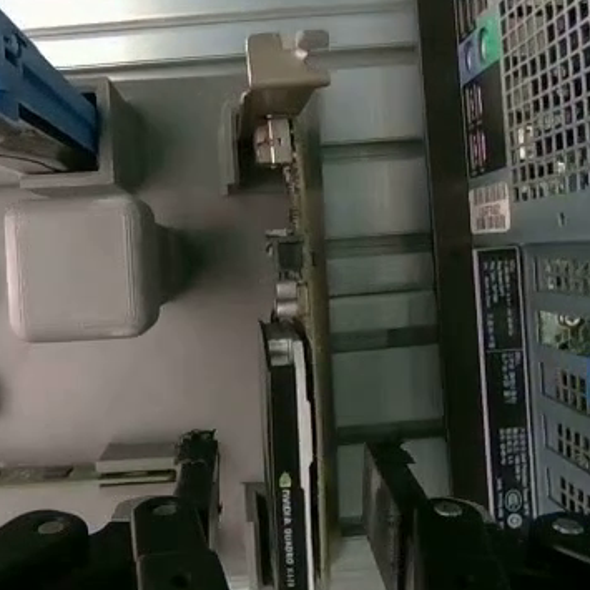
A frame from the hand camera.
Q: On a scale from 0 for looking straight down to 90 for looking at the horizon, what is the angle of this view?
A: 5 deg
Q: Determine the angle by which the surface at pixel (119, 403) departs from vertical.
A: 88 deg
